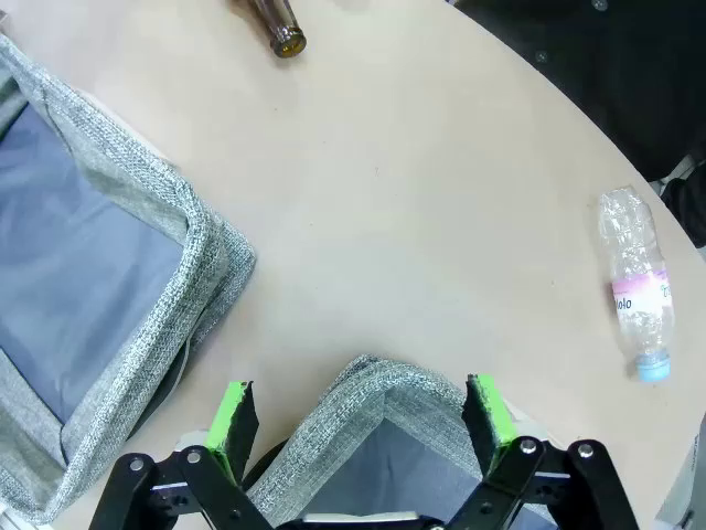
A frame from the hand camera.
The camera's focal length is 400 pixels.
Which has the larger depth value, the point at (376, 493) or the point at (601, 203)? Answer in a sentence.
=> Of the two, the point at (376, 493) and the point at (601, 203), the farther is the point at (601, 203).
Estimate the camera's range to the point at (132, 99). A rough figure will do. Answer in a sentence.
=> The distance from the camera to the point at (132, 99) comes out to 27 cm.
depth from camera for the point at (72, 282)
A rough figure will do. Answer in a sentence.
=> From the lens, the point at (72, 282) is about 24 cm away.
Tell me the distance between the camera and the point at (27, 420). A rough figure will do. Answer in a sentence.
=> The point at (27, 420) is at a depth of 21 cm.
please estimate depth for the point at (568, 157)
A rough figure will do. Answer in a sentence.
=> The point at (568, 157) is at a depth of 32 cm.
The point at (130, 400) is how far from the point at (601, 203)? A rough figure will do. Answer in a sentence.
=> The direct distance between the point at (601, 203) and the point at (130, 400) works out to 38 cm.
